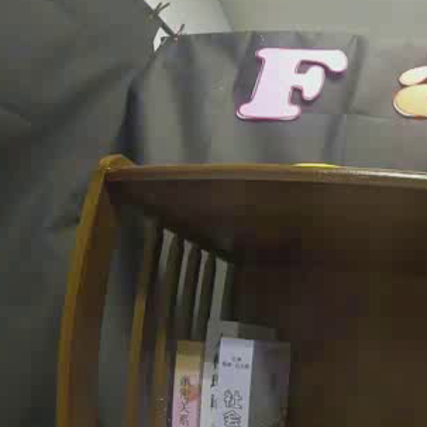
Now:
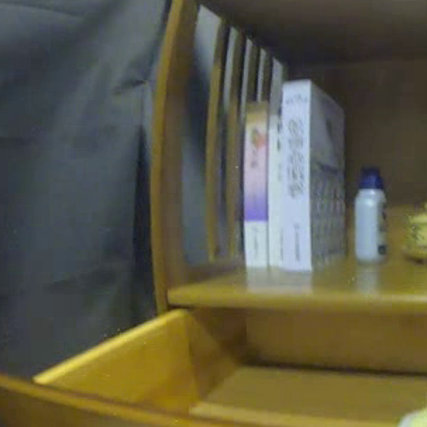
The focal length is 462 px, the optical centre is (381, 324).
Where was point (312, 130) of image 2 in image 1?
[251, 400]
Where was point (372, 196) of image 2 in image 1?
out of view
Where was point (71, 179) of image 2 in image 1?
out of view
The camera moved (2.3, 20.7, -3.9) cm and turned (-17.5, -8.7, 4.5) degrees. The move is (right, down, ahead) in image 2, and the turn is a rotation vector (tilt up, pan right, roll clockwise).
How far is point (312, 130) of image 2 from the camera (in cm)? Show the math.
In image 1: (251, 400)
Lens distortion: too large to triangulate
Depth by eye ≈ 47.5 cm
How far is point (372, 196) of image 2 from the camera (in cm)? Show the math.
In image 1: out of view, so can't triangulate
Depth by eye ≈ 55.1 cm
